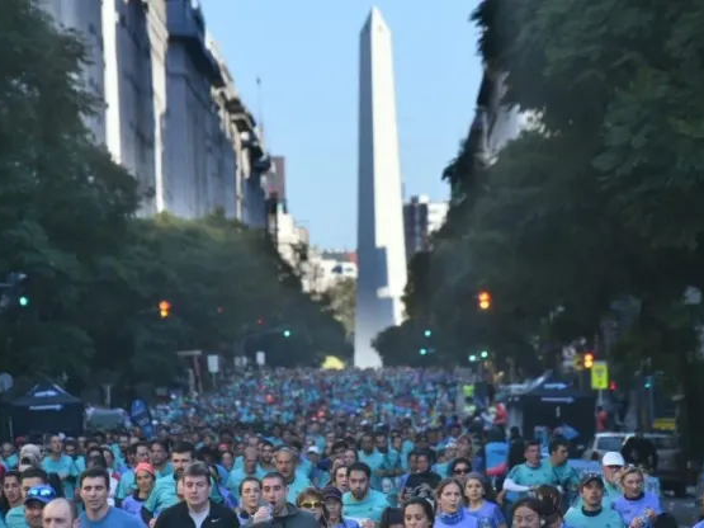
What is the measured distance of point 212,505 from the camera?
14391mm

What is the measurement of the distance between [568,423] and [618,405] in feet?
53.0

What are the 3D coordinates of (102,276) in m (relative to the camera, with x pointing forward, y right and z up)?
(60.84, -6.28, -0.30)

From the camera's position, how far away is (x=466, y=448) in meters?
28.5

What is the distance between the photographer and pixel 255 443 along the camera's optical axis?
2703cm

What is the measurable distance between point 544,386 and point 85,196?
11.6m

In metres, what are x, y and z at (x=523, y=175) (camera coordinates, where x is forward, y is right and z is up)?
(45.63, 3.23, 1.67)

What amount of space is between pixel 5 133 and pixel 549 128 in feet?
36.1

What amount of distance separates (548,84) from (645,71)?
322 cm

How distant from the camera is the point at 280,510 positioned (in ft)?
47.6

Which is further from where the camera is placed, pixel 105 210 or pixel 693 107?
pixel 105 210

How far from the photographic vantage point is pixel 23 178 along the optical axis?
164 feet

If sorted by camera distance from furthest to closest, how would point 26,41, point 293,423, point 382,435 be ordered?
1. point 293,423
2. point 26,41
3. point 382,435

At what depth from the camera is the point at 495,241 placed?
1960 inches

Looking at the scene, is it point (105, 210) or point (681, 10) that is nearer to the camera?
point (681, 10)

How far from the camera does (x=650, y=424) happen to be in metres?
61.2

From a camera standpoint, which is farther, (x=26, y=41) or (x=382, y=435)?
(x=26, y=41)

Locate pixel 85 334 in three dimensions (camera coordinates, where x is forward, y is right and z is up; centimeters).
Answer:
(5784, -637, -168)

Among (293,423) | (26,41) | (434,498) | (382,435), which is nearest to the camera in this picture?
(434,498)

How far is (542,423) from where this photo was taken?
53.8m

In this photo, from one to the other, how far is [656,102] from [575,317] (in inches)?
639

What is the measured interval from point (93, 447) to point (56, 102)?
19724mm

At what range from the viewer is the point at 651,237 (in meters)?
35.4
